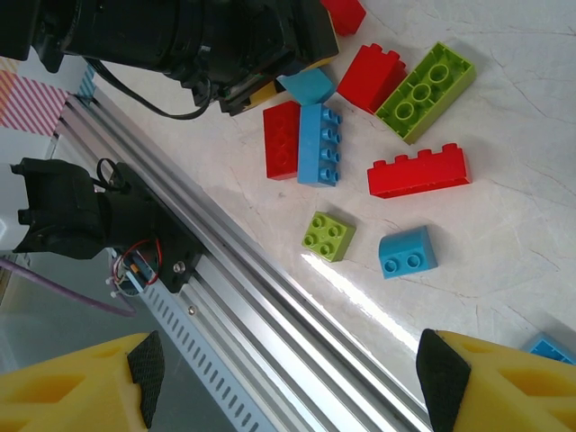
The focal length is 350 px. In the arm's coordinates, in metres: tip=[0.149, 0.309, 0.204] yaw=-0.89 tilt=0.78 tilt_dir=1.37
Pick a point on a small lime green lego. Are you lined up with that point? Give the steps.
Small lime green lego: pixel (328, 236)
Spot straight below the gripper: (431, 289)
Error right in the picture ≈ -0.070 m
Error up in the picture ≈ 0.040 m
Picture right, in the arm's axes = (cos(yaw), sin(yaw)) = (cos(-0.89), sin(-0.89)) = (0.629, -0.777)
Picture up, in the arm's axes = (-sin(yaw), cos(yaw)) = (0.777, 0.629)
Move = error right × picture right + error up × picture up = -0.070 × (0.629, -0.777) + 0.040 × (0.777, 0.629) = (-0.013, 0.080) m
New position = tip + move = (0.149, 0.309) + (-0.013, 0.080) = (0.136, 0.389) m
Distance to move = √((-0.013)² + 0.080²) = 0.081 m
Lined up (within 0.02 m)? 0.081 ≥ 0.02, so no
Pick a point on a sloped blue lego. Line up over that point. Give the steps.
Sloped blue lego: pixel (407, 252)
Spot straight below the gripper: (431, 289)
Error right in the picture ≈ -0.008 m
Error up in the picture ≈ 0.026 m
Picture right, in the arm's axes = (cos(yaw), sin(yaw)) = (cos(-0.89), sin(-0.89)) = (0.629, -0.777)
Picture up, in the arm's axes = (-sin(yaw), cos(yaw)) = (0.777, 0.629)
Move = error right × picture right + error up × picture up = -0.008 × (0.629, -0.777) + 0.026 × (0.777, 0.629) = (0.015, 0.023) m
New position = tip + move = (0.149, 0.309) + (0.015, 0.023) = (0.164, 0.332) m
Distance to move = √(0.015² + 0.023²) = 0.027 m
Lined up before moving (within 0.02 m)? 0.027 ≥ 0.02, so no
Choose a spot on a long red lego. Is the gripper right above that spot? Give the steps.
Long red lego: pixel (418, 171)
Spot straight below the gripper: (431, 289)
Error right in the picture ≈ 0.003 m
Error up in the picture ≈ 0.080 m
Picture right, in the arm's axes = (cos(yaw), sin(yaw)) = (cos(-0.89), sin(-0.89)) = (0.629, -0.777)
Picture up, in the arm's axes = (-sin(yaw), cos(yaw)) = (0.777, 0.629)
Move = error right × picture right + error up × picture up = 0.003 × (0.629, -0.777) + 0.080 × (0.777, 0.629) = (0.064, 0.048) m
New position = tip + move = (0.149, 0.309) + (0.064, 0.048) = (0.213, 0.357) m
Distance to move = √(0.064² + 0.048²) = 0.080 m
Lined up (within 0.02 m)? 0.080 ≥ 0.02, so no
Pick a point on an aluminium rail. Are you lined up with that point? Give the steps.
Aluminium rail: pixel (270, 306)
Spot straight below the gripper: (431, 289)
Error right in the picture ≈ -0.146 m
Error up in the picture ≈ -0.021 m
Picture right, in the arm's axes = (cos(yaw), sin(yaw)) = (cos(-0.89), sin(-0.89)) = (0.629, -0.777)
Picture up, in the arm's axes = (-sin(yaw), cos(yaw)) = (0.777, 0.629)
Move = error right × picture right + error up × picture up = -0.146 × (0.629, -0.777) + (-0.021) × (0.777, 0.629) = (-0.108, 0.100) m
New position = tip + move = (0.149, 0.309) + (-0.108, 0.100) = (0.041, 0.409) m
Distance to move = √((-0.108)² + 0.100²) = 0.147 m
Lined up (within 0.02 m)? 0.147 ≥ 0.02, so no
